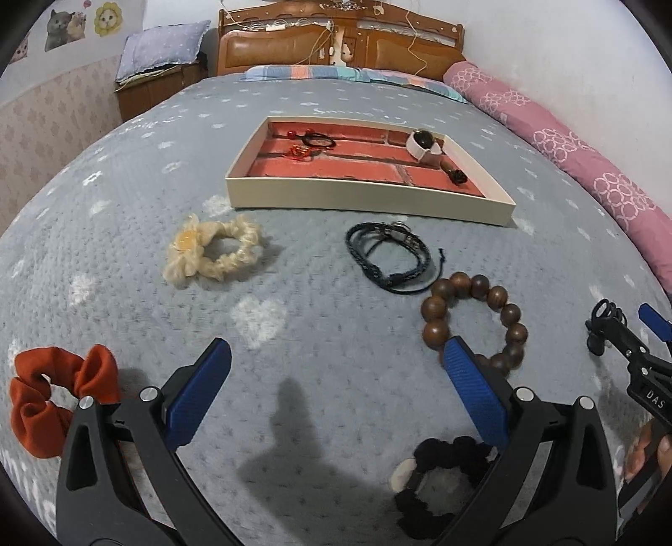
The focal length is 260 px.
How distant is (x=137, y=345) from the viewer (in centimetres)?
13.8

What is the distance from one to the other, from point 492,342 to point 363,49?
1880mm

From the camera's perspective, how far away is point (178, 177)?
0.290 meters

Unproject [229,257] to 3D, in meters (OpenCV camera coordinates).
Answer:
(-0.079, -0.007, 0.182)

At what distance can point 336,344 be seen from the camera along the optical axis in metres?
0.161

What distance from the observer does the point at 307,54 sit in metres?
1.257

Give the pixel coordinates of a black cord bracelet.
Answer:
(389,252)

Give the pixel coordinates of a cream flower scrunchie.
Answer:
(212, 250)

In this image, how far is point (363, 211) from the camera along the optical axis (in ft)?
0.855

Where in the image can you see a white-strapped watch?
(422, 145)

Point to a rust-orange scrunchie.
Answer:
(55,395)

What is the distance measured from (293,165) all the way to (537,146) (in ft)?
3.265

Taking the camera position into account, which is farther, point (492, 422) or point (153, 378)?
point (153, 378)

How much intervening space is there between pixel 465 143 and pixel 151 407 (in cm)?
66.6

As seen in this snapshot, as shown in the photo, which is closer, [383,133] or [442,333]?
[442,333]

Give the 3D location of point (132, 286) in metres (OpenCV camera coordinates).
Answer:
(-0.171, 0.016, 0.169)

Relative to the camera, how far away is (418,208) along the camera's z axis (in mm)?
258

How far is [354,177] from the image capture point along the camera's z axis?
30.8 centimetres

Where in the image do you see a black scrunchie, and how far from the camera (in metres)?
[441, 479], 0.100 metres

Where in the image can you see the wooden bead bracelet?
(475, 321)

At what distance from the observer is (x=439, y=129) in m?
0.573

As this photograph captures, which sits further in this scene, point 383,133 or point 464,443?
point 383,133

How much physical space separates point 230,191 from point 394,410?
230mm
